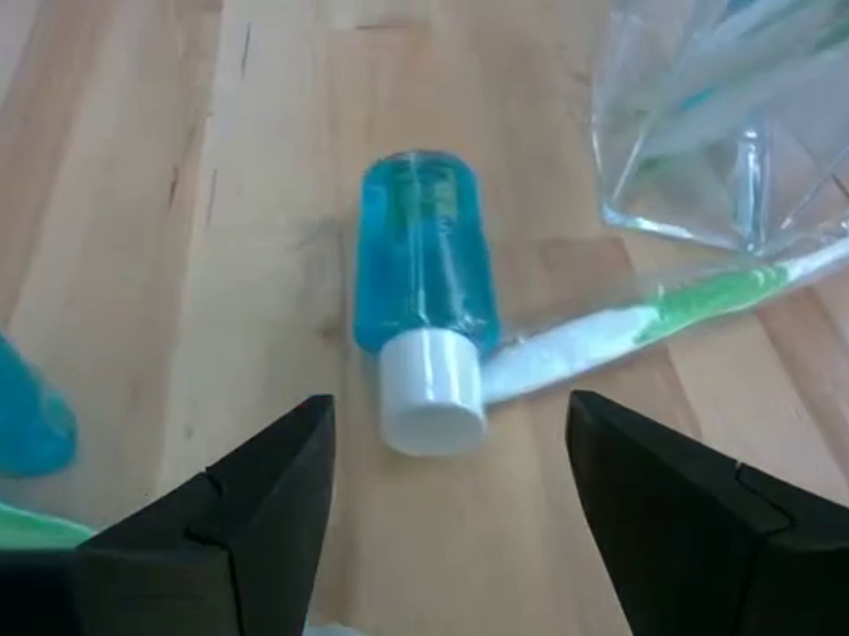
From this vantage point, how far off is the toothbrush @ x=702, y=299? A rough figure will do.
17 cm

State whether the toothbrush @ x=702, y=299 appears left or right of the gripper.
right

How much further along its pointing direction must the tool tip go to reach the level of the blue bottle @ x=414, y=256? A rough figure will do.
5 cm

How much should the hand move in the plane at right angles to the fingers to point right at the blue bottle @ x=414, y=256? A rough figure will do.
left 1 cm / up 2 cm

